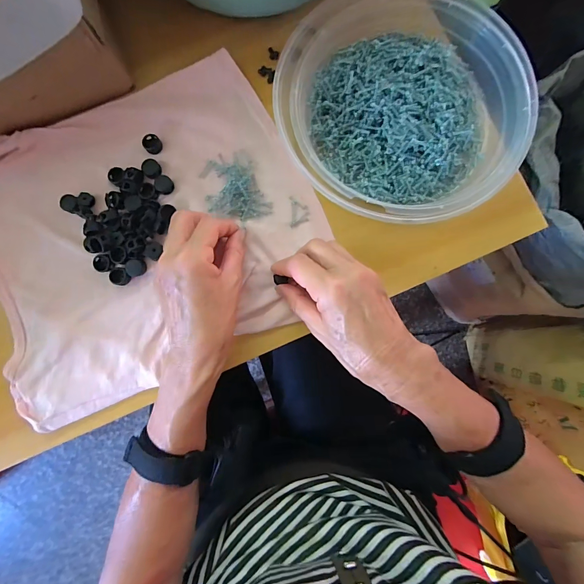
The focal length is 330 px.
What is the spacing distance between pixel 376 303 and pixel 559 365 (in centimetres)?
54.3

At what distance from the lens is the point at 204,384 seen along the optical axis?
0.255 m

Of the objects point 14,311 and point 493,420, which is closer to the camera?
point 493,420

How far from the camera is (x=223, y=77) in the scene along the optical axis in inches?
12.02

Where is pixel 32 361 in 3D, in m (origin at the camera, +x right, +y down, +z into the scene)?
(-0.246, 0.065, 0.301)

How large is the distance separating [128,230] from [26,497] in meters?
0.897

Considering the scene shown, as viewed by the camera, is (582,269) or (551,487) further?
(582,269)

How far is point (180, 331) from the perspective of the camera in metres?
0.250

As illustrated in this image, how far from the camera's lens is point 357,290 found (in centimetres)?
24.0

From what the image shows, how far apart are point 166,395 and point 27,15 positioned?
0.299m

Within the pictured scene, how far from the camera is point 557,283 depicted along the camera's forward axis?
0.492 m

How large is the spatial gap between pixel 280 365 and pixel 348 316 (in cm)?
18.7

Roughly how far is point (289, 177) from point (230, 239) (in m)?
0.090

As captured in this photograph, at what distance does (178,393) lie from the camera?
25.3 centimetres

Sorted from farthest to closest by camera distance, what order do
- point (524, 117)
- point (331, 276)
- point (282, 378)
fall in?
point (282, 378)
point (524, 117)
point (331, 276)

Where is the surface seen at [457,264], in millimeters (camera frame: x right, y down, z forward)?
(156, -26, 314)

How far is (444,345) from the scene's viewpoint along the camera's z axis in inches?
33.17

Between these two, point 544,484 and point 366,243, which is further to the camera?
point 366,243

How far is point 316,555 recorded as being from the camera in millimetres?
282

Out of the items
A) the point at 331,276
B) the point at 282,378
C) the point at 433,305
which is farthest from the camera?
the point at 433,305

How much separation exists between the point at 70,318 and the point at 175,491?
0.185 meters

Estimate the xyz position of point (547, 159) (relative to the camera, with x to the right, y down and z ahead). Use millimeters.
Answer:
(324, -170, 422)

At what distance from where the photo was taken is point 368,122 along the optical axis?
0.301 meters
